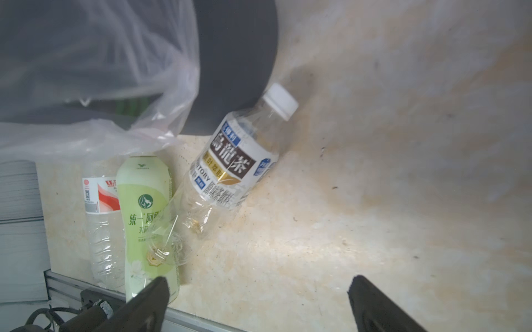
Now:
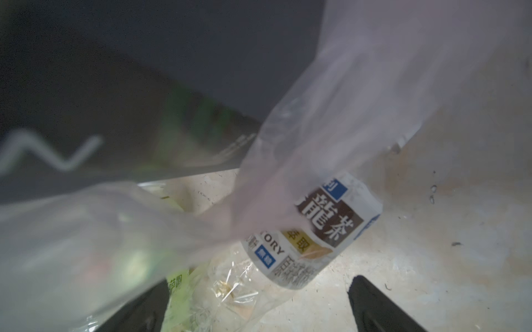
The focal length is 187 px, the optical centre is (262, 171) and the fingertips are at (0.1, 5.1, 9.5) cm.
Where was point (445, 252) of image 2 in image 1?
[328, 194]
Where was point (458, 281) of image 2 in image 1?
[335, 213]
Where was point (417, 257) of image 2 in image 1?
[312, 197]
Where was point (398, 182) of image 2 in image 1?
[303, 145]
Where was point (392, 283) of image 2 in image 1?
[298, 216]
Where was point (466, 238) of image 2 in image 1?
[340, 183]
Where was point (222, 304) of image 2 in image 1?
[189, 230]
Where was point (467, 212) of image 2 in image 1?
[342, 165]
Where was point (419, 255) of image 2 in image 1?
[313, 196]
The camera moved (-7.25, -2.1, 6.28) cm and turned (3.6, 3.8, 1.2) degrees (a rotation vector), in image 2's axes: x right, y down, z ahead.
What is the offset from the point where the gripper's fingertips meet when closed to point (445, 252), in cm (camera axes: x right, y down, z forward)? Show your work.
Match in image 1: (328, 194)
Lens distortion: small
With the camera's turn undone = (328, 194) rotated by (-3.6, -3.8, -1.2) degrees = (315, 204)
Parallax in x = 315 − 445 = -130 px
Pixels from centre = 315 − 262 = 53 px
Depth = (focal length × move right − pixels from centre × move ahead) / parallax = (187 × (-7.25) − 53 × 6.28) / (-130) = (-1355.75 − 332.84) / (-130) = -1688.59 / (-130) = 13.0 cm
Right of the camera ≈ 12.8 cm
Down from the camera ≈ 5.3 cm
Offset = (right, down, depth) − fingertips = (12.8, 5.3, 13.0) − (0.1, 5.1, 9.5) = (12.7, 0.2, 3.5) cm
Between the fingers? no
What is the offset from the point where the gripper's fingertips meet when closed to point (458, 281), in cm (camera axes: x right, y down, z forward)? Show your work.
Match in image 1: (335, 213)
Lens distortion: small
With the camera's turn undone = (335, 213) rotated by (-3.6, -3.8, -1.2) degrees = (323, 223)
Parallax in x = 323 − 458 = -135 px
Pixels from centre = 323 − 262 = 61 px
Depth = (focal length × move right − pixels from centre × move ahead) / parallax = (187 × (-7.25) − 61 × 6.28) / (-135) = (-1355.75 − 383.08) / (-135) = -1738.83 / (-135) = 12.9 cm
Right of the camera ≈ 13.7 cm
Down from the camera ≈ 7.1 cm
Offset = (right, down, depth) − fingertips = (13.7, 7.1, 12.9) − (0.1, 5.1, 9.5) = (13.6, 2.0, 3.4) cm
Between the fingers? no
